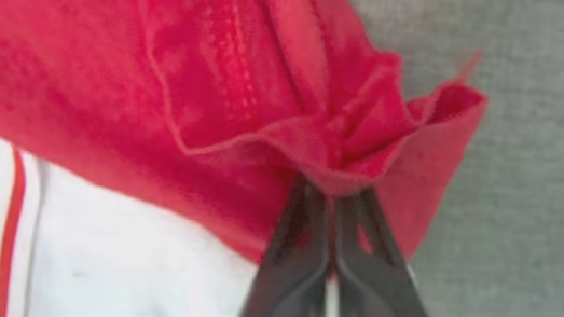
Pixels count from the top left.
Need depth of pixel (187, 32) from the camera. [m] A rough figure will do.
0.12 meters.
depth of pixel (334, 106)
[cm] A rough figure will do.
12 centimeters.
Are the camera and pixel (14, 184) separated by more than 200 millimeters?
No.
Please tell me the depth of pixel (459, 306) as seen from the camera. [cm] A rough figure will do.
14 centimeters.
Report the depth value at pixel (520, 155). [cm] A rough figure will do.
12 centimeters.
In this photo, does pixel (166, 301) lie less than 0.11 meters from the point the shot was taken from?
No.
